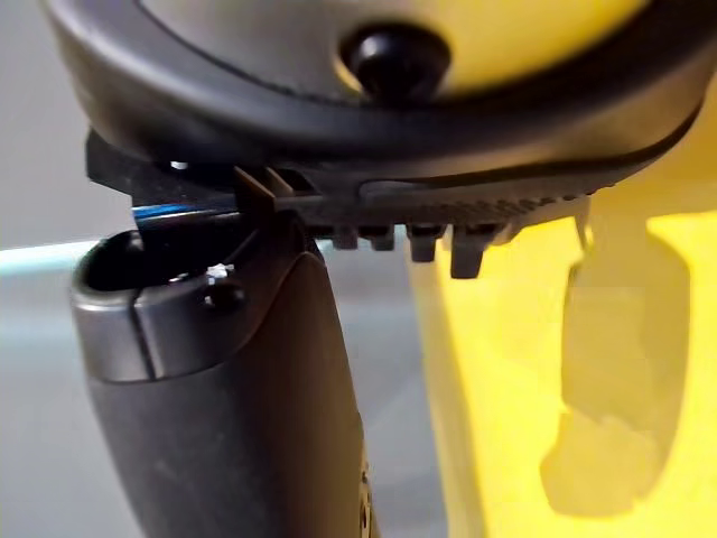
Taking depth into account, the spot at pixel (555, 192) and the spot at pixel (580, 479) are 13.3 centimetres apart.
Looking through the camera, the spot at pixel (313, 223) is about 6.7 centimetres away.
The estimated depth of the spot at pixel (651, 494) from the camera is 10.5 centimetres.
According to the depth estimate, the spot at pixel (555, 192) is 6.1 centimetres from the camera.
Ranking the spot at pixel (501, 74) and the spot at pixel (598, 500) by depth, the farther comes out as the spot at pixel (598, 500).
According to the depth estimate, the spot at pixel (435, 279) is 16.7 centimetres from the camera.
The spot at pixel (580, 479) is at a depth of 13.5 centimetres.
